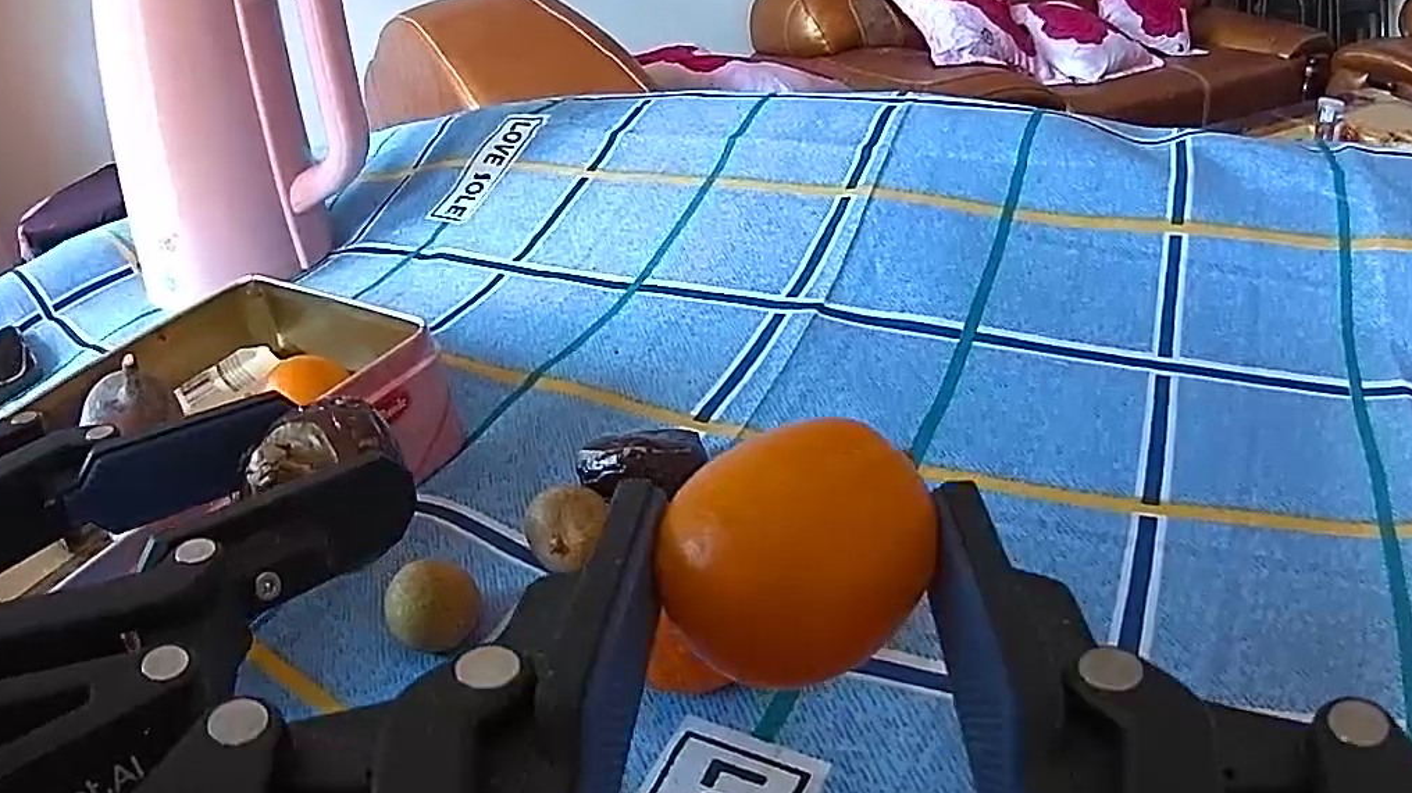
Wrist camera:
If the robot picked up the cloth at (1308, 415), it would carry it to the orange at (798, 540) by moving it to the left in the frame.
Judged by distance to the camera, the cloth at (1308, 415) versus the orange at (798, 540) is farther.
